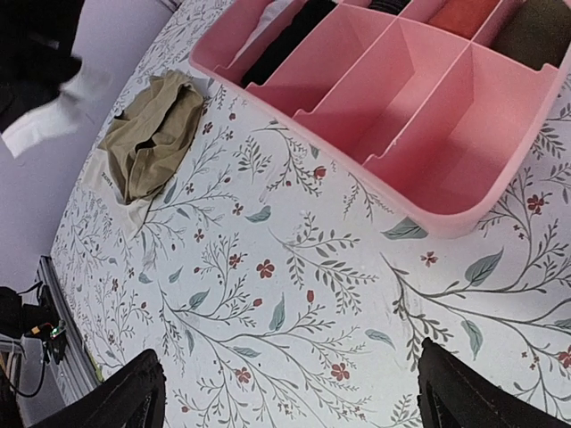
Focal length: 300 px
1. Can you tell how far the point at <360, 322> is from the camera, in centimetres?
20.2
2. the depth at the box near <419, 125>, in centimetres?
16.0
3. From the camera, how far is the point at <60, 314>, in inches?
17.9
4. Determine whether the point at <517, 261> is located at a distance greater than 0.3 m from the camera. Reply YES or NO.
NO.
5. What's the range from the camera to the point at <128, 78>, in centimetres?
63.5
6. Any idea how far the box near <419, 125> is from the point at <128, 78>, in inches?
28.6
